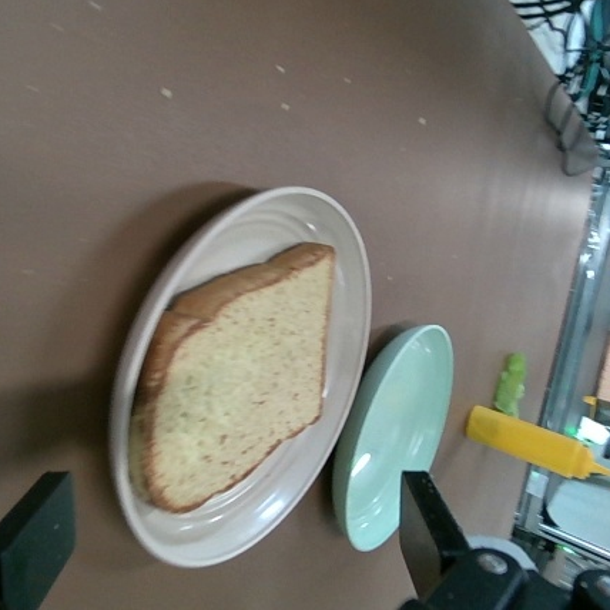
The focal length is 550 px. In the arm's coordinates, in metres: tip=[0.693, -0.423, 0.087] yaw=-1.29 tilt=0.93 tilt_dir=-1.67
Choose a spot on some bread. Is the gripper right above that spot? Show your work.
Bread: pixel (241, 382)
Spot straight below the gripper: (67, 380)
Offset right in the image ≈ 0.075 m
Offset up in the image ≈ -0.031 m
Image right, in the arm's axes = (cos(yaw), sin(yaw)) = (cos(-1.29), sin(-1.29)) = (0.277, -0.961)
Image up, in the arm's axes = (-sin(yaw), cos(yaw)) = (0.961, 0.277)
Move = offset right × image right + offset up × image up = 0.075 × (0.277, -0.961) + (-0.031) × (0.961, 0.277) = (-0.009, -0.081) m
Target = tip + move = (0.693, -0.423) + (-0.009, -0.081) = (0.684, -0.504) m
Distance to move = √((-0.009)² + (-0.081)²) = 0.081 m
Lined up (within 0.02 m)? 0.081 ≥ 0.02, so no
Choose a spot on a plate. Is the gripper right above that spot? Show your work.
Plate: pixel (230, 526)
Spot straight below the gripper: (67, 380)
Offset right in the image ≈ 0.070 m
Offset up in the image ≈ -0.126 m
Image right, in the arm's axes = (cos(yaw), sin(yaw)) = (cos(-1.29), sin(-1.29)) = (0.277, -0.961)
Image up, in the arm's axes = (-sin(yaw), cos(yaw)) = (0.961, 0.277)
Move = offset right × image right + offset up × image up = 0.070 × (0.277, -0.961) + (-0.126) × (0.961, 0.277) = (-0.102, -0.102) m
Target = tip + move = (0.693, -0.423) + (-0.102, -0.102) = (0.591, -0.525) m
Distance to move = √((-0.102)² + (-0.102)²) = 0.144 m
Lined up (within 0.02 m)? 0.144 ≥ 0.02, so no
